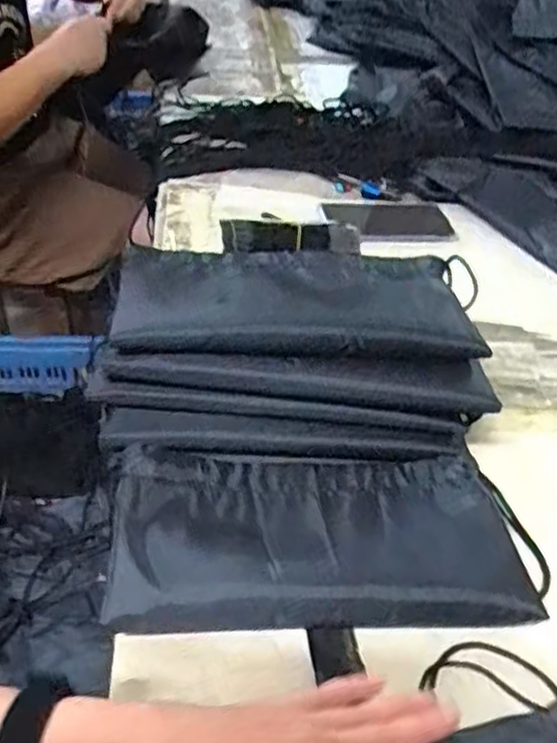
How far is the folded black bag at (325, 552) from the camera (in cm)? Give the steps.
Edge pixels: (103, 600), (542, 600)
Actual size ≈ 29.6 cm
Apparent size = 542 − 103 = 439 px
Focal length ≈ 700 px
Distance from the camera = focal length × actual size / apparent size = 700 × 29.6 / 439 = 47.2 cm
